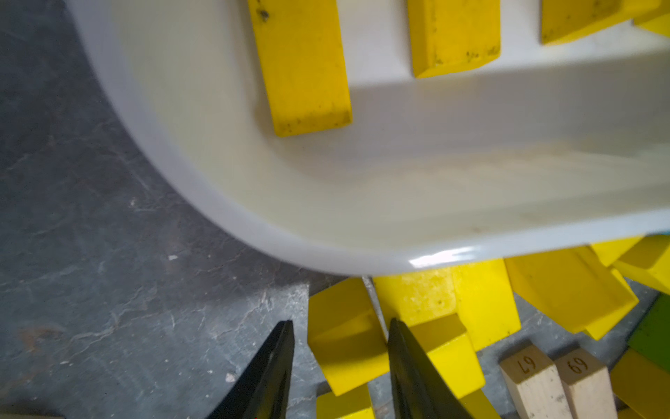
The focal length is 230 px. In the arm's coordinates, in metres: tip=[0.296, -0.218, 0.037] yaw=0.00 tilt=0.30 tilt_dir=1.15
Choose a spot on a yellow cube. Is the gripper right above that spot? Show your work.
Yellow cube: at (345, 332)
Spot straight below the gripper: (337, 333)
Gap right in the picture: about 0.003 m
Gap up in the picture: about 0.000 m
Picture right, in the arm's axes = (cos(yaw), sin(yaw)) = (cos(0.00), sin(0.00)) = (1.000, 0.000)
Picture up, in the arm's axes = (-sin(yaw), cos(yaw)) = (0.000, 1.000)
Move = gap right * picture right + gap up * picture up = 0.003 * (1.000, 0.000) + 0.000 * (0.000, 1.000) = (0.003, 0.000) m
New position = tip + move = (0.296, -0.218) + (0.003, 0.000) = (0.299, -0.218) m
Length of the move = sqrt(0.003^2 + 0.000^2) = 0.003 m
Lined up (within 0.02 m)? 0.003 < 0.02, so yes
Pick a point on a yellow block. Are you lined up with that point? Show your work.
Yellow block: at (296, 27)
Spot straight below the gripper: (337, 333)
Gap right in the picture: about -0.013 m
Gap up in the picture: about 0.108 m
Picture right, in the arm's axes = (cos(yaw), sin(yaw)) = (cos(0.00), sin(0.00)) = (1.000, 0.000)
Picture up, in the arm's axes = (-sin(yaw), cos(yaw)) = (0.000, 1.000)
Move = gap right * picture right + gap up * picture up = -0.013 * (1.000, 0.000) + 0.108 * (0.000, 1.000) = (-0.013, 0.108) m
New position = tip + move = (0.296, -0.218) + (-0.013, 0.108) = (0.283, -0.110) m
Length of the move = sqrt((-0.013)^2 + 0.108^2) = 0.109 m
Lined up (within 0.02 m)? 0.109 >= 0.02, so no
